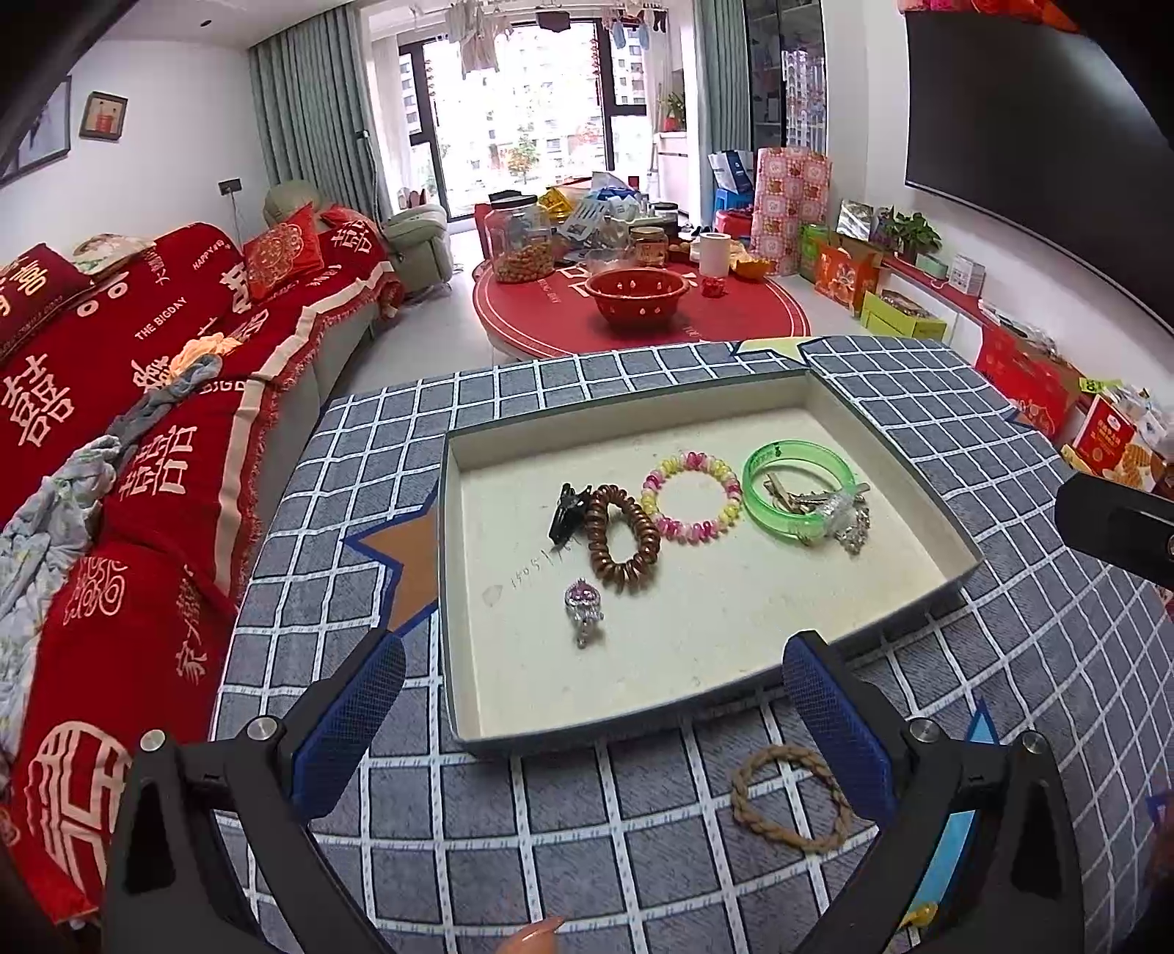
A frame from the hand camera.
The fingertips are 9.0 centimetres off the work surface.
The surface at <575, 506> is 2.2 centimetres above the work surface.
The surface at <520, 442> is 1.6 centimetres above the work surface.
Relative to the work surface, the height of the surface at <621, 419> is 1.7 centimetres.
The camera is 20.7 centimetres above the work surface.
